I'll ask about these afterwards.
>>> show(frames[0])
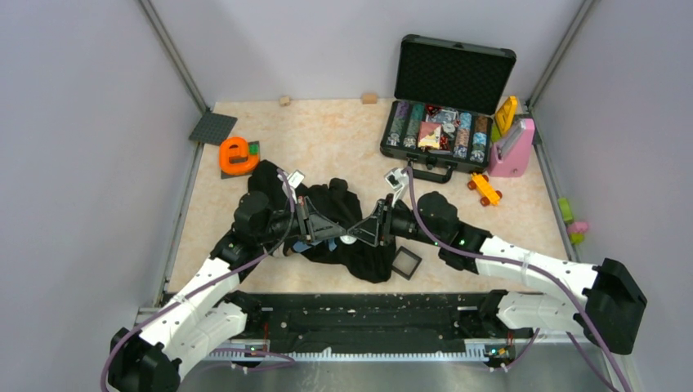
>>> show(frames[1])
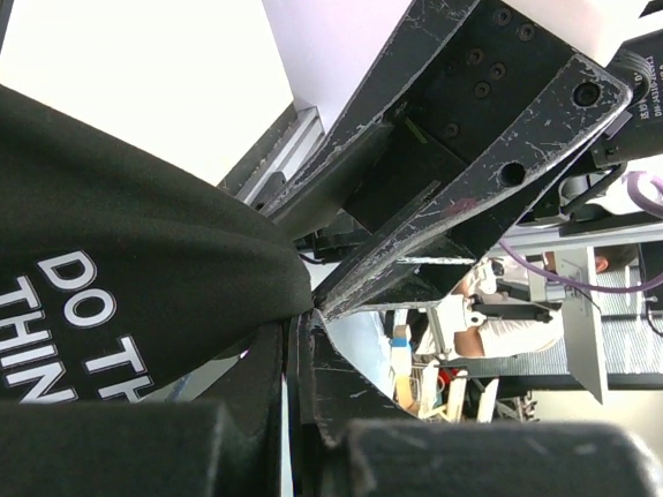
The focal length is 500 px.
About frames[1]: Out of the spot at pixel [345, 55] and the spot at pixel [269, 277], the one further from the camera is the spot at pixel [345, 55].
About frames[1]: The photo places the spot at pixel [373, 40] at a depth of 75 centimetres.
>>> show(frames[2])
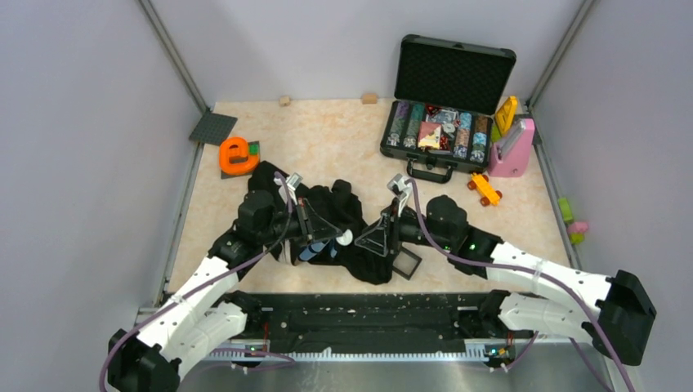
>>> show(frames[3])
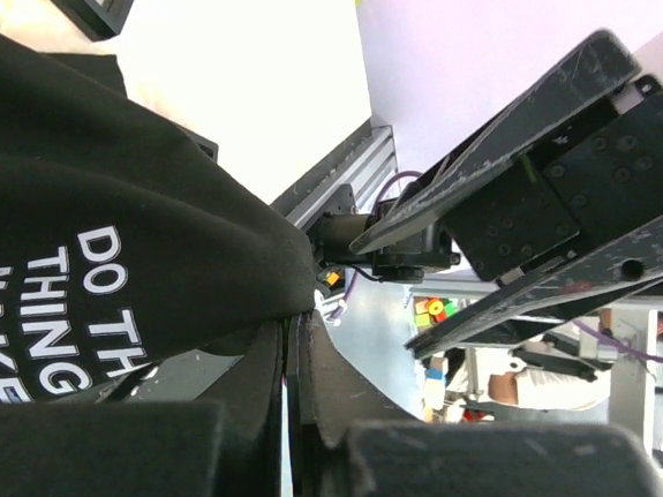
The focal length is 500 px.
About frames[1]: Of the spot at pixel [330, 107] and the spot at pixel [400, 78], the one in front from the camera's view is the spot at pixel [400, 78].
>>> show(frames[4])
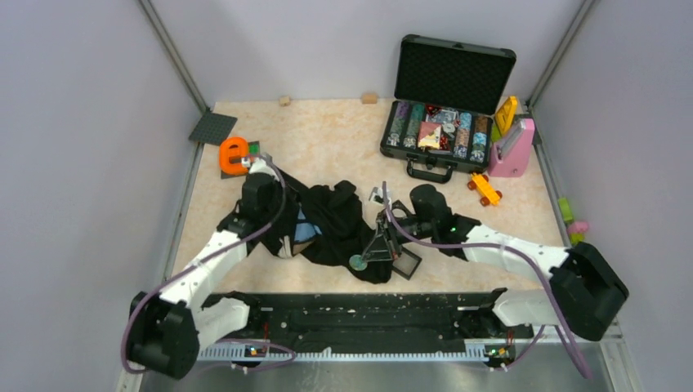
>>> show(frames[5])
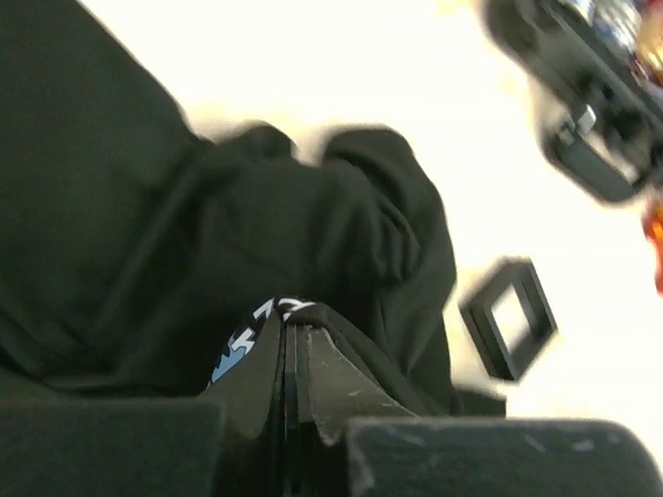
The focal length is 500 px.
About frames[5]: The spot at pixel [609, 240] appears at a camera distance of 49 centimetres.
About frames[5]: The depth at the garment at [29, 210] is 18 centimetres.
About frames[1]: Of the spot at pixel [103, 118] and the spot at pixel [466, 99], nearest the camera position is the spot at pixel [466, 99].
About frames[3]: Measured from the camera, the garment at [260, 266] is 15 centimetres away.
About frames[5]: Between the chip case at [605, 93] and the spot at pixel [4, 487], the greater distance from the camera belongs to the chip case at [605, 93].
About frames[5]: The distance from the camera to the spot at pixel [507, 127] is 41 centimetres.
